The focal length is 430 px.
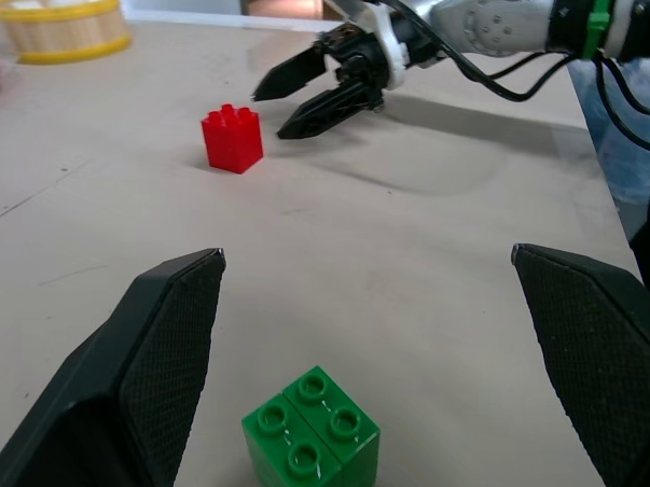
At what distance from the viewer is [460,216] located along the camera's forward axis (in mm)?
274

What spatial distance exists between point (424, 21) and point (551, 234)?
183 millimetres

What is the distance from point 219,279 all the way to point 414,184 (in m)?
0.227

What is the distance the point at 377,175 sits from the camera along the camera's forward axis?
31.5 centimetres

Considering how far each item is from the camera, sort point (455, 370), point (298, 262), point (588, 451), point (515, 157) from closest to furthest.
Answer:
point (588, 451) → point (455, 370) → point (298, 262) → point (515, 157)

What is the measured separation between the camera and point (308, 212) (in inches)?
11.07

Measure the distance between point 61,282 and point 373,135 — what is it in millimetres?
259

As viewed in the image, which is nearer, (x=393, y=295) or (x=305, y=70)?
(x=393, y=295)

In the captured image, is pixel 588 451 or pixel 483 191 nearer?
pixel 588 451

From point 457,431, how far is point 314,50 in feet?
1.037

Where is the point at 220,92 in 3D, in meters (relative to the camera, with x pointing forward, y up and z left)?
(0.471, 0.169, 0.116)

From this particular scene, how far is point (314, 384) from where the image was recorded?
0.143m

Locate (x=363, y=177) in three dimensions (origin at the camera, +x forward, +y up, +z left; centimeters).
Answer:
(31.5, 4.9, -2.9)

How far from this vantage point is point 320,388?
14.2 centimetres

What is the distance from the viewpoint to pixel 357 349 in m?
0.194

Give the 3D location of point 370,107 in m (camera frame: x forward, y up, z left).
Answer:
(0.345, 0.111, -0.037)

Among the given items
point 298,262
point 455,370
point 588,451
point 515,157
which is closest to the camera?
point 588,451

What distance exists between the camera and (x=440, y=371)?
0.601ft

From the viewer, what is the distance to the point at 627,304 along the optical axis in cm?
6.6

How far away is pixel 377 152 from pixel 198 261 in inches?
10.81

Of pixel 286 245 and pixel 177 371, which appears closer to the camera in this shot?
pixel 177 371

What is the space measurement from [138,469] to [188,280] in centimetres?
3.2

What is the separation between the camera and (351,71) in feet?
1.061
